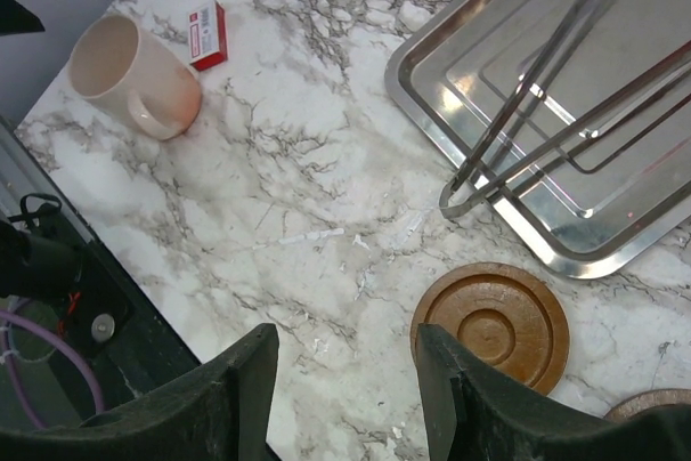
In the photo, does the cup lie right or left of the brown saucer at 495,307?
Left
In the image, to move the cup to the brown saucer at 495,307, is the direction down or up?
Down
